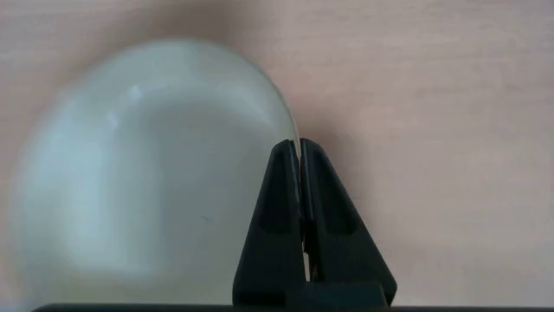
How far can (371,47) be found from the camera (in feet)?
0.515

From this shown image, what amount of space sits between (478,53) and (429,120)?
0.045 m

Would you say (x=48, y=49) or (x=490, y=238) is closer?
(x=490, y=238)

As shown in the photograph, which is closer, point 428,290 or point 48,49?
point 428,290

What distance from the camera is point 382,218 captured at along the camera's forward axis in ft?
0.464

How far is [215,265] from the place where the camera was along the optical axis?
0.499 feet

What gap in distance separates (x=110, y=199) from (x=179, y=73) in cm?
8.1

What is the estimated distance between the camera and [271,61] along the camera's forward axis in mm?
165

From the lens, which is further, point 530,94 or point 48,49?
point 48,49

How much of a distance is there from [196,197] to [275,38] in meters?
0.103

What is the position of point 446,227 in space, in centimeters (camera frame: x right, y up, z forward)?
(8.3, -3.5, 13.6)

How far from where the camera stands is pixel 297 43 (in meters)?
0.164

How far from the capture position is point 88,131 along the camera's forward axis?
15.9 centimetres

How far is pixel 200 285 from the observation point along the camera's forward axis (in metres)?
0.152

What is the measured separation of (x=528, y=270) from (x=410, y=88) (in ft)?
0.331

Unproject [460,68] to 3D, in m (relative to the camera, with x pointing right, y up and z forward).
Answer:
(0.098, 0.046, 0.147)

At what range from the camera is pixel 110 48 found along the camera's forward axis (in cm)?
18.5

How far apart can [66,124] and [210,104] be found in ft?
0.266

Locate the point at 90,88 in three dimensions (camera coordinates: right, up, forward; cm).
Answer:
(-10.2, 3.7, 15.4)

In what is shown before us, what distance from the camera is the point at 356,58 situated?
15.7 centimetres
